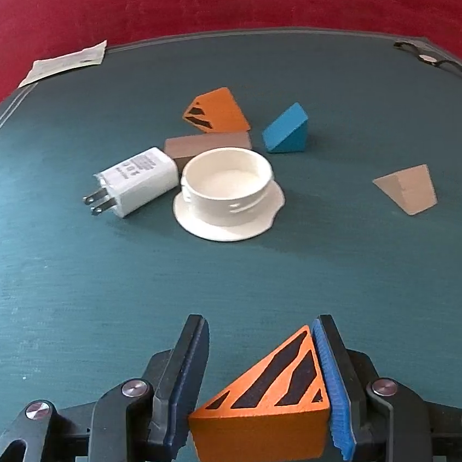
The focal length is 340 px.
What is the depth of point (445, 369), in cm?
12.9
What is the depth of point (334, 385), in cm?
8.0
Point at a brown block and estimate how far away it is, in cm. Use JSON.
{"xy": [183, 148], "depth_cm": 21.9}
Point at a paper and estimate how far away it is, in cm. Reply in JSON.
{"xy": [89, 57], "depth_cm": 43.2}
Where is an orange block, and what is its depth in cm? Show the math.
Pixel: (213, 111)
Endpoints: (197, 127), (237, 105)
Size in the image = sqrt((237 - 197)^2 + (127 - 105)^2) = 46 px
Physical size: about 3.6 cm
Depth = focal length * physical size / size in the image = 340 * 3.6 / 46 = 26.6 cm
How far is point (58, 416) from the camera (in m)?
0.064
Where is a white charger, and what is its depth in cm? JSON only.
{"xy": [131, 183], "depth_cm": 18.4}
